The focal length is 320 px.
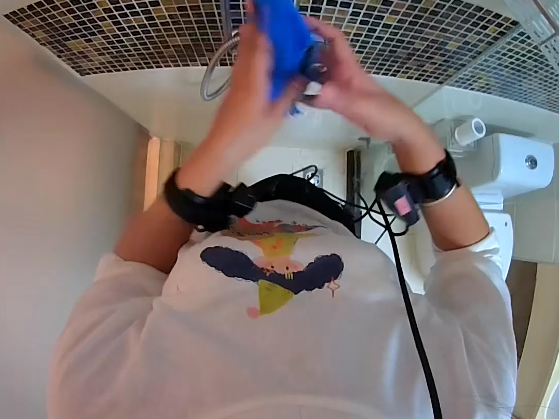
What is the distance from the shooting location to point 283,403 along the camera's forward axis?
16.2 centimetres

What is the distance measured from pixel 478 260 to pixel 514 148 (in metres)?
0.746

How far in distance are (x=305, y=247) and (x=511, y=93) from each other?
0.750 m

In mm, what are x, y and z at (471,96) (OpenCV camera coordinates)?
(608, -344, 820)

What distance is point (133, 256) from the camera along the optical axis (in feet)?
1.129

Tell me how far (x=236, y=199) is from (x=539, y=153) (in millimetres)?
1038

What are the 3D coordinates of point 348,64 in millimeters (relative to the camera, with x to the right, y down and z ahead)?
(66, -134, 271)

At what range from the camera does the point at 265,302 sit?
9.74 inches

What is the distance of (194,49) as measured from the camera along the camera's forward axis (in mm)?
547

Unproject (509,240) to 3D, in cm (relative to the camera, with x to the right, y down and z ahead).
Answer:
(91.6, 13.4, 102.4)

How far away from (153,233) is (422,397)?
1.036 ft

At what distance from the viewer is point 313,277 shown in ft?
0.900

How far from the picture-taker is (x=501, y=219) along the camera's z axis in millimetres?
1020

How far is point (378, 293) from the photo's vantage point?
0.874 ft

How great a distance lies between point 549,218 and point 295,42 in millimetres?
1346

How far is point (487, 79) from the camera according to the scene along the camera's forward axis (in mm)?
586

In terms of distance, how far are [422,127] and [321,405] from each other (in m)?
0.264

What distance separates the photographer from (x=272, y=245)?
29.4cm
